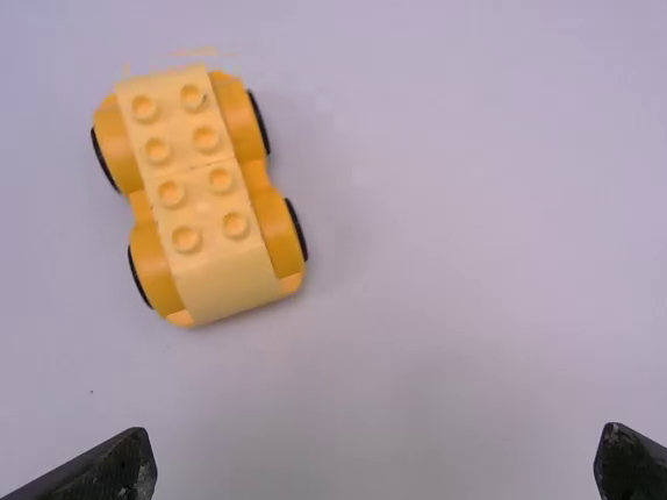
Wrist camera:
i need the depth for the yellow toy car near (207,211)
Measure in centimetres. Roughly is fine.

15

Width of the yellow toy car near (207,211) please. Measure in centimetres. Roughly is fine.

5

